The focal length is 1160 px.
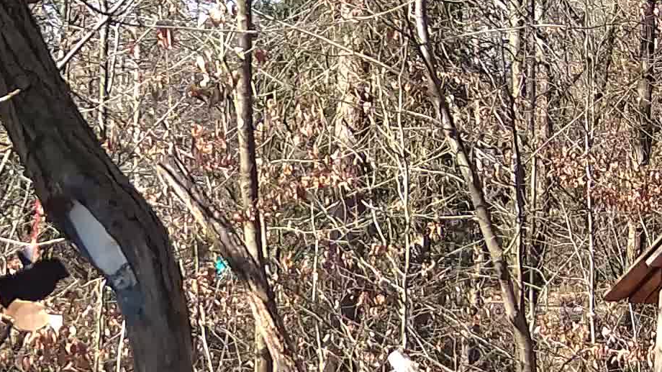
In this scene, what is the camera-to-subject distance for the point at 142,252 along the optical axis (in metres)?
2.81

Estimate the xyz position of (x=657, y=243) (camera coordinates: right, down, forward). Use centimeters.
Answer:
(97, 17, 362)

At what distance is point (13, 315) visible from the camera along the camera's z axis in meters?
3.21

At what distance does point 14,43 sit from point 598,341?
17.0 ft

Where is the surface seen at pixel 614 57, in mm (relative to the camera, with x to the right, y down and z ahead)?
(1867, -852, 8024)

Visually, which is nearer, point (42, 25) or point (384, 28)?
point (42, 25)

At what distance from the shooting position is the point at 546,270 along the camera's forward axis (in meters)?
7.56

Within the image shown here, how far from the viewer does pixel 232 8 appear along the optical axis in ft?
18.0

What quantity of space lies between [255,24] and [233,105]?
29.3 inches

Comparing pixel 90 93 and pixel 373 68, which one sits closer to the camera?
pixel 90 93

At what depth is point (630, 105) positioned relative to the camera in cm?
795

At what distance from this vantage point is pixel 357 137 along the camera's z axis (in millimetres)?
6804

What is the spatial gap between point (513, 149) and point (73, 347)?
89.8 inches

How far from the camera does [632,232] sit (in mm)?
7263

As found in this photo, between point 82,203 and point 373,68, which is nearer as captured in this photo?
point 82,203

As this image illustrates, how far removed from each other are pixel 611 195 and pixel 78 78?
10.9 ft

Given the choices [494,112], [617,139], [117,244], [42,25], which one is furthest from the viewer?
[617,139]

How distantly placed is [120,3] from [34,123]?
37.9 inches

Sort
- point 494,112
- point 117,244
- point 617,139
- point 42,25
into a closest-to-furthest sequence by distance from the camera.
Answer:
point 117,244, point 42,25, point 494,112, point 617,139

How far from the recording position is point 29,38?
293 centimetres

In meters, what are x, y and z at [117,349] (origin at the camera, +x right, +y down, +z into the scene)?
(-1.10, 0.84, 5.90)

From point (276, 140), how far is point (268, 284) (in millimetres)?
2351

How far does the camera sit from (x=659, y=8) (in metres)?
8.25
